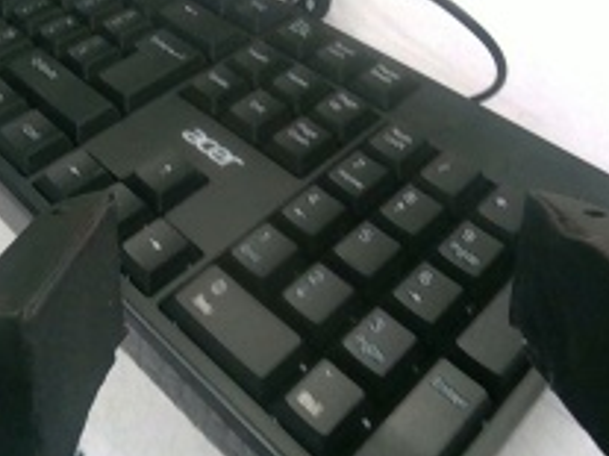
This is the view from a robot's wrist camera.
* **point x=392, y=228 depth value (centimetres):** 17.5
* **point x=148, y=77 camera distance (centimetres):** 21.0
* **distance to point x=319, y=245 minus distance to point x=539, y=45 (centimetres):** -9.8
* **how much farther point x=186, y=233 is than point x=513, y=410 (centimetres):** 2.5
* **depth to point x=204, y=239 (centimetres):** 17.4
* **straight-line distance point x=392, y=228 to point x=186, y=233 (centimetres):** 5.6
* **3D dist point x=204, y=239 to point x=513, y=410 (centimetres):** 8.7
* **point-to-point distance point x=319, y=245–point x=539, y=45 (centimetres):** 15.8
